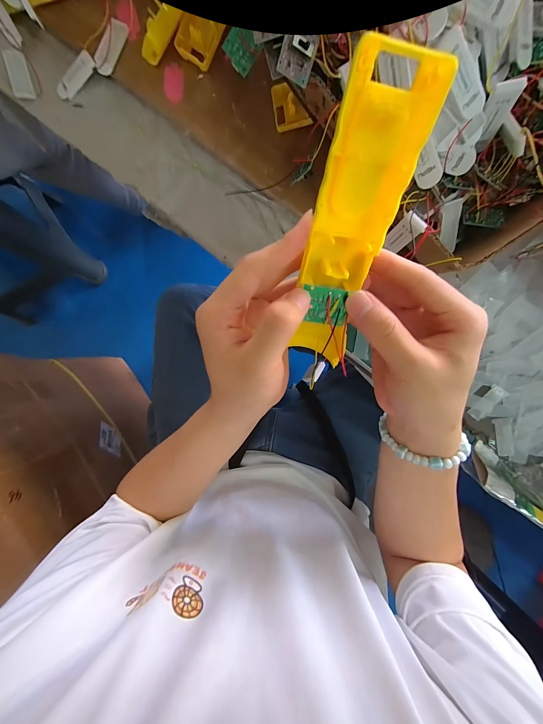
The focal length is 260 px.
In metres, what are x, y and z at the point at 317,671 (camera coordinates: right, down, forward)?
(0.029, 0.194, 0.165)

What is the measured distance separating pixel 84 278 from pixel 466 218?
121.3 centimetres

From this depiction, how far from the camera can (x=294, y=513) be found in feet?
1.058

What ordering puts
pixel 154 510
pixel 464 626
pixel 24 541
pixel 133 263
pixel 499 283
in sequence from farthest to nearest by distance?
pixel 133 263, pixel 24 541, pixel 499 283, pixel 154 510, pixel 464 626

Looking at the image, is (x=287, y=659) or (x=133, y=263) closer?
(x=287, y=659)

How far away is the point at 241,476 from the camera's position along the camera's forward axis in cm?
38.9

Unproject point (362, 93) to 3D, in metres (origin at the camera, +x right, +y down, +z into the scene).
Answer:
(0.039, -0.115, 0.113)

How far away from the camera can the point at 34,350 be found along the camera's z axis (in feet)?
4.116

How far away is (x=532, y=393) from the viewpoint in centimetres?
31.7

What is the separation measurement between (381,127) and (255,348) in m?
0.119

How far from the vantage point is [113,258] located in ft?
3.454

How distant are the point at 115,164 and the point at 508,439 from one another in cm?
58.6

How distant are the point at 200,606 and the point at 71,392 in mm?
595

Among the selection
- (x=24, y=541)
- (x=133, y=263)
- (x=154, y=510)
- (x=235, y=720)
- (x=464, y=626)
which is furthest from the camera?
(x=133, y=263)

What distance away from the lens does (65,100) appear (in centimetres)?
32.2

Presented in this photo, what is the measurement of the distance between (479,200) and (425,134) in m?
0.189

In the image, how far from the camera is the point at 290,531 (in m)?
0.292

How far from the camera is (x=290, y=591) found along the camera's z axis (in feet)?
0.720

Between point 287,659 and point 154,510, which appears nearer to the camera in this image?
point 287,659

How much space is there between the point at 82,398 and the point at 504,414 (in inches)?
31.45

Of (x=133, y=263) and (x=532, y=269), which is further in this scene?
(x=133, y=263)

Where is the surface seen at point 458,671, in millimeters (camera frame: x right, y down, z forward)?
(130, 215, 184)

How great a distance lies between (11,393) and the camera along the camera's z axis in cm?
49.0
